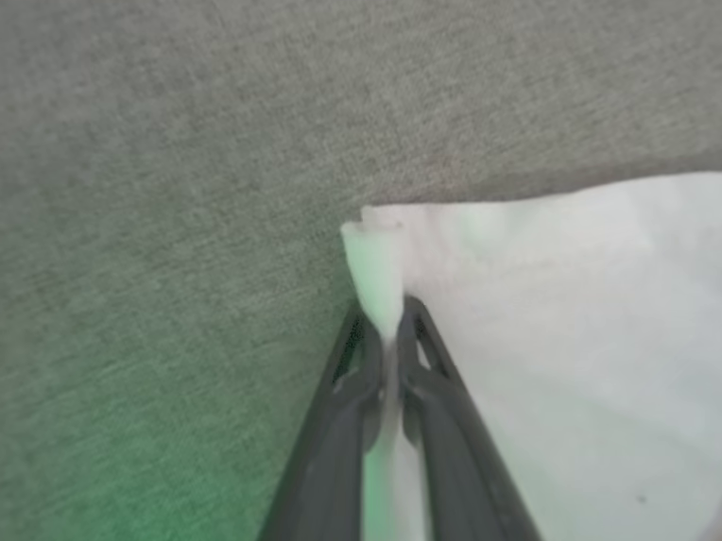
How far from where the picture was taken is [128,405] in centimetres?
10.8

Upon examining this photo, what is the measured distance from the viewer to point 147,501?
0.11 metres

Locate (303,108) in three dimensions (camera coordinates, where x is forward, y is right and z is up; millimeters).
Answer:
(113, -14, 40)

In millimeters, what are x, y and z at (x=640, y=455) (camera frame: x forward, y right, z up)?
(104, 63, -42)

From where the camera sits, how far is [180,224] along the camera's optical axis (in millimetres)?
109

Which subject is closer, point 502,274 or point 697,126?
point 502,274

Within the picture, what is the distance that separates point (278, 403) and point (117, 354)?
0.04 m

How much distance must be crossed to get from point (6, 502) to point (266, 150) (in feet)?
0.32

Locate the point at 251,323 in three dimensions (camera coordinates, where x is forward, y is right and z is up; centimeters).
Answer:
(11.2, -2.5, -1.2)

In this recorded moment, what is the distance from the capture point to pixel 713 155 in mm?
130

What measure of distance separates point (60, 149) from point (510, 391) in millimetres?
115

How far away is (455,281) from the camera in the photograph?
3.99 inches

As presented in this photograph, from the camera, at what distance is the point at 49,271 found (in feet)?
0.35

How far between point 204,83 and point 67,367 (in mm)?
71

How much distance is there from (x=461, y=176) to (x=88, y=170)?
8.8 cm

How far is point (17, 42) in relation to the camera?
10.4 cm

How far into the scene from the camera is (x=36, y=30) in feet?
0.34

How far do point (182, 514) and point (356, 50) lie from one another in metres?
0.12

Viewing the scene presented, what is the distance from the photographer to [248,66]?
0.363ft
